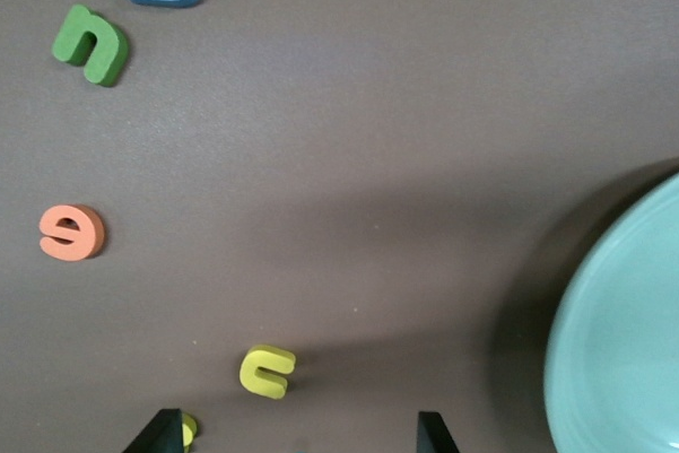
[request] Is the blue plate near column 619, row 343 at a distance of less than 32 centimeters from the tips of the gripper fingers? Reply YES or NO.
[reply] YES
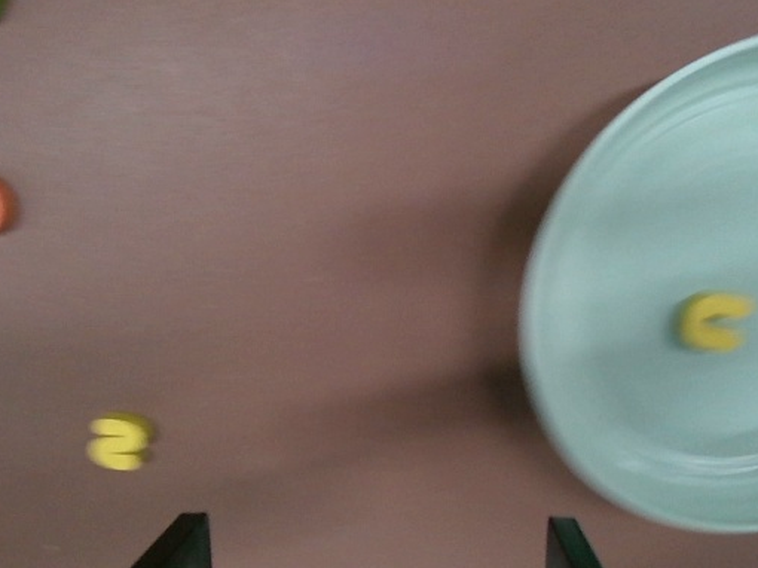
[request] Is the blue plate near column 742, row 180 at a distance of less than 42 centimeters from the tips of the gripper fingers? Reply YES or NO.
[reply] YES
